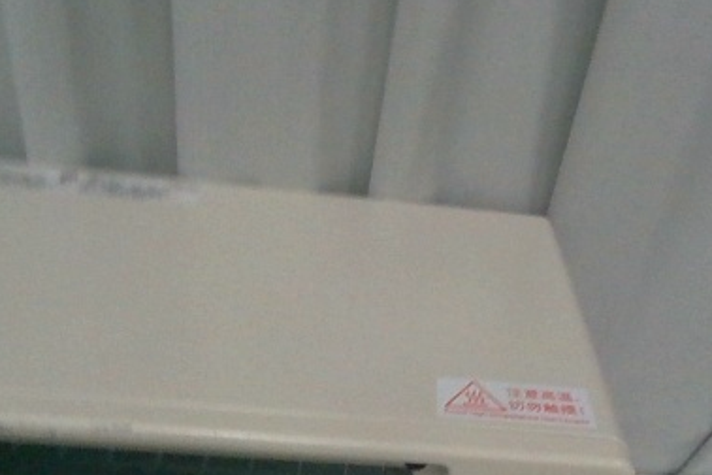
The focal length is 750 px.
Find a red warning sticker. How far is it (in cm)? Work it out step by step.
Location: (496, 400)
Opposite edges: (438, 395), (592, 409)
Apparent size = sqrt((592 - 438)^2 + (409 - 395)^2) = 155 px
Physical size ≈ 5.7 cm
Distance from the camera = focal length * physical size / apparent size = 750 * 5.7 / 155 = 27.6 cm
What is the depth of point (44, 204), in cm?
35.9
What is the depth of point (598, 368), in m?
0.303
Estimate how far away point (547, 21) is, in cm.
36.7
